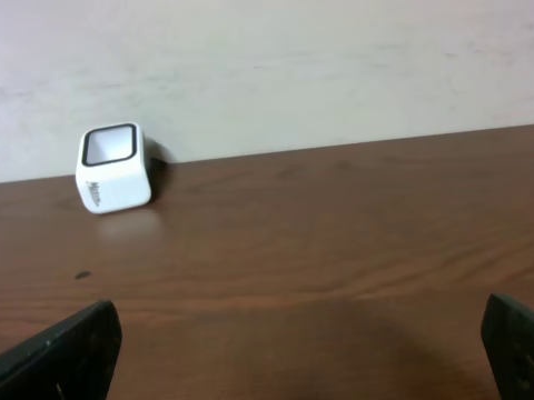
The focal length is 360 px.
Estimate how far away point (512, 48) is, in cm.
54.3
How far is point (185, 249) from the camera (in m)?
0.409
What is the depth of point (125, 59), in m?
0.529
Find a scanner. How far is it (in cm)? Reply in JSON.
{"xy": [112, 168], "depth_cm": 46.6}
